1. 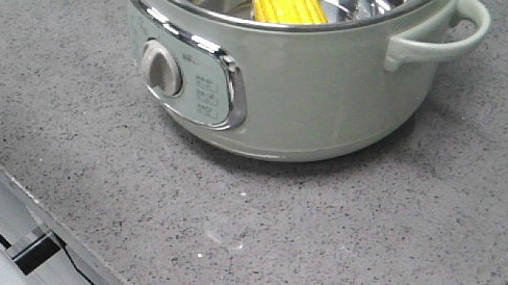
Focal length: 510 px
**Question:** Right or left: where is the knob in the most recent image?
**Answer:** left

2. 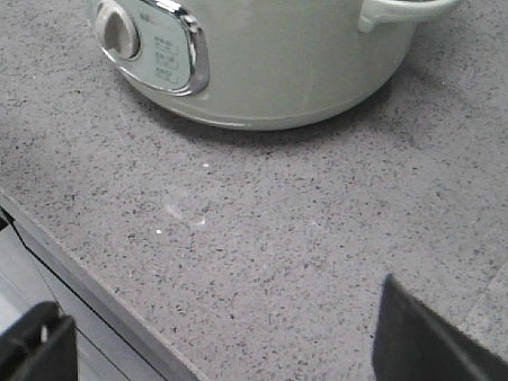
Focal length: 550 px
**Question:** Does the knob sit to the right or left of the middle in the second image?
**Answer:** left

